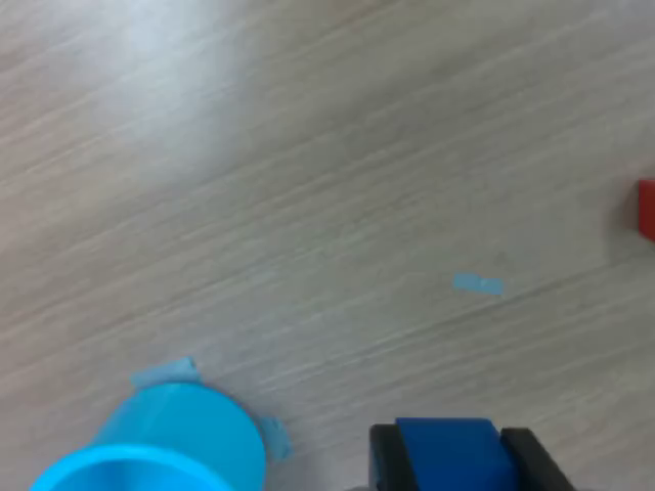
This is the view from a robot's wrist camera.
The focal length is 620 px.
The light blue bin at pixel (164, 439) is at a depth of 246 mm.
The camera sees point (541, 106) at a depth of 276 mm.
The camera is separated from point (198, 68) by 276 mm.
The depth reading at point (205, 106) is 280 mm.
